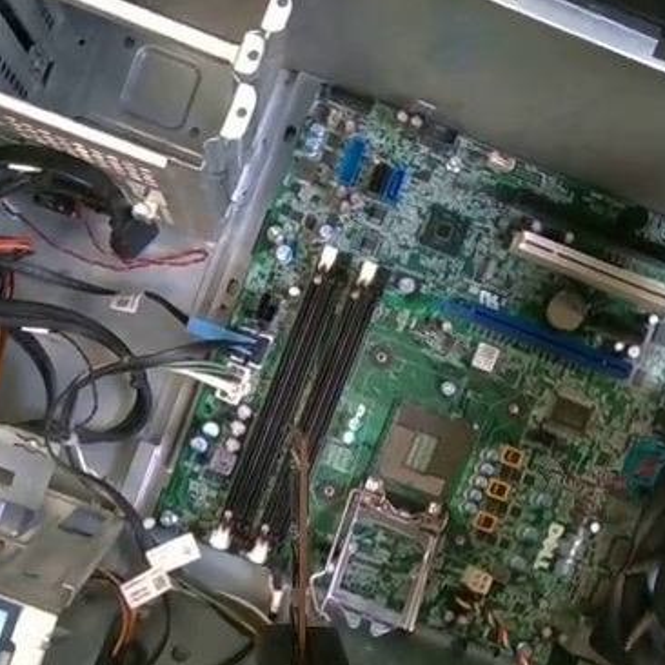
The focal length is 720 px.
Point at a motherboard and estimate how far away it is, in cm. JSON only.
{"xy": [478, 331], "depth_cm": 37.1}
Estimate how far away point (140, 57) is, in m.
0.371
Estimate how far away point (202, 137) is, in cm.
37.3
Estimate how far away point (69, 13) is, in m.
0.359
